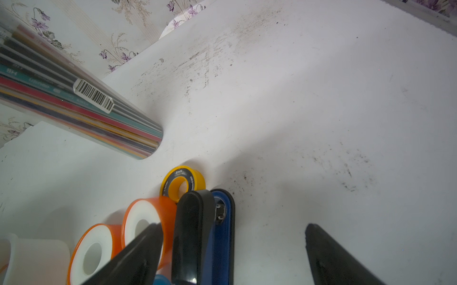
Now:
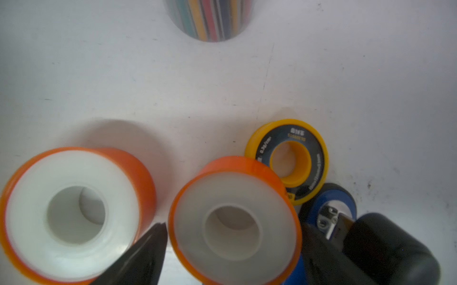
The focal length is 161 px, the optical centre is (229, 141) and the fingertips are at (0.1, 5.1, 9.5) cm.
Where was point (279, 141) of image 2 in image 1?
[171, 181]
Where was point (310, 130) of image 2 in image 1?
[184, 167]
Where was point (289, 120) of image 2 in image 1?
[174, 168]
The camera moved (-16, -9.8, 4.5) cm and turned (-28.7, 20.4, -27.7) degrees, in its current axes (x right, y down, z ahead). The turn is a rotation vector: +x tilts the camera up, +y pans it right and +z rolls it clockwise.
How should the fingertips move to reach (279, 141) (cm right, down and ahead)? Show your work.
Same point in image 1: (171, 181)
Lens distortion: small
Without the rotation = (171, 181) rotated by (28.7, -20.4, 27.7) degrees = (94, 41)
Parallax in x = 94 − 279 = -185 px
Pixels from centre = 94 − 229 = -135 px
Depth = (focal length × move right − pixels from centre × move ahead) / parallax = (161 × (-16) − (-135) × 4.5) / (-185) = (-2576 − (-607.5)) / (-185) = -1968.5 / (-185) = 10.6 cm
Right of the camera = (x − centre x) × depth / focal length = (279 − 229) × 10.6 / 161 = 3.3 cm
Down from the camera = (y − centre y) × depth / focal length = (141 − 141) × 10.6 / 161 = 0.0 cm
From the fingertips = (right, down, depth) − fingertips = (3.3, 0.0, 10.6) − (0.1, 5.1, 9.5) = (3.2, -5.1, 1.1) cm
If I closed now, would that point be between the fingertips? no
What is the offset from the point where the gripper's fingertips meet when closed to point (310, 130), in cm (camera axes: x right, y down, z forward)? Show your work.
Same point in image 1: (184, 167)
Lens distortion: small
Without the rotation = (184, 167) rotated by (28.7, -20.4, 27.7) degrees = (118, 33)
Parallax in x = 118 − 310 = -192 px
Pixels from centre = 118 − 229 = -111 px
Depth = (focal length × move right − pixels from centre × move ahead) / parallax = (161 × (-16) − (-111) × 4.5) / (-192) = (-2576 − (-499.5)) / (-192) = -2076.5 / (-192) = 10.8 cm
Right of the camera = (x − centre x) × depth / focal length = (310 − 229) × 10.8 / 161 = 5.4 cm
Down from the camera = (y − centre y) × depth / focal length = (130 − 141) × 10.8 / 161 = -0.7 cm
From the fingertips = (right, down, depth) − fingertips = (5.4, -0.7, 10.8) − (0.1, 5.1, 9.5) = (5.3, -5.8, 1.3) cm
If I closed now, would that point be between the fingertips? no
